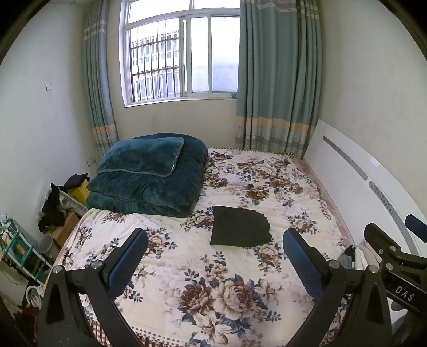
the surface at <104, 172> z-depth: 104.6cm
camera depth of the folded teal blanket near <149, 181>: 98.9cm
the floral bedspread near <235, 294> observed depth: 57.7cm
